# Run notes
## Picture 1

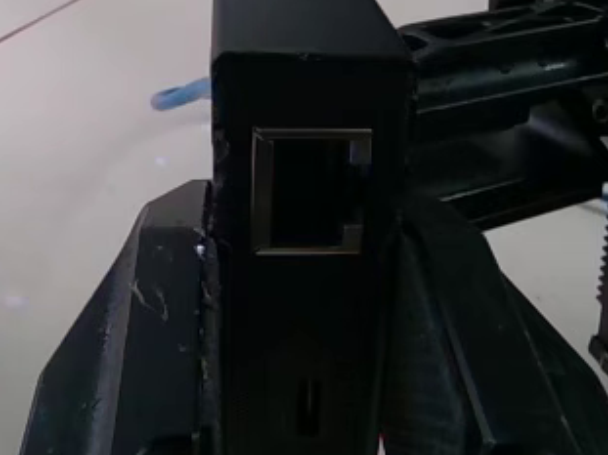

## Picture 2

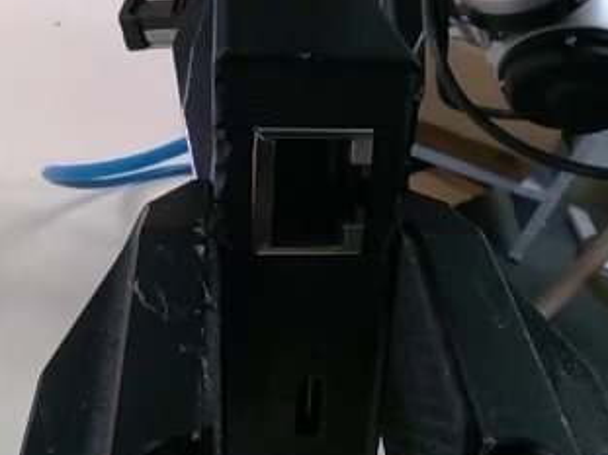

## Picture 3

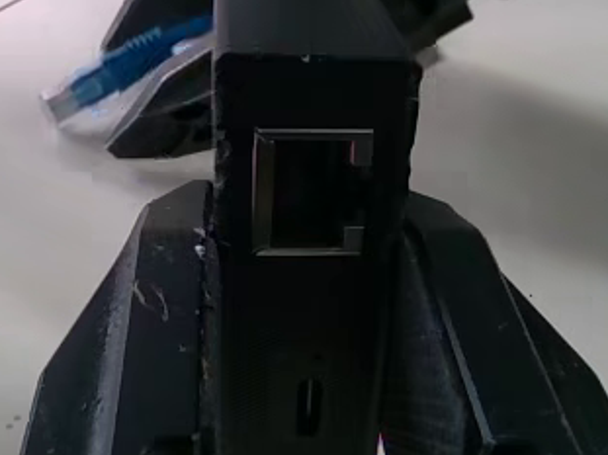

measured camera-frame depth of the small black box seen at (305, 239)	8.1 cm
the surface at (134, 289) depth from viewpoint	7.1 cm
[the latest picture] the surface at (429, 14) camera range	17.1 cm
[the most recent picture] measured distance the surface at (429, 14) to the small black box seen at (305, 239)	10.6 cm
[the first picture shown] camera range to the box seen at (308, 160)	8.0 cm
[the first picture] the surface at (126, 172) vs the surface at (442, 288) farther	the surface at (126, 172)
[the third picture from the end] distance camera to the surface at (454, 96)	11.0 cm
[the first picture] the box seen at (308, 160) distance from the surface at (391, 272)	1.5 cm
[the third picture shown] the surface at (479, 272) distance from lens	7.6 cm
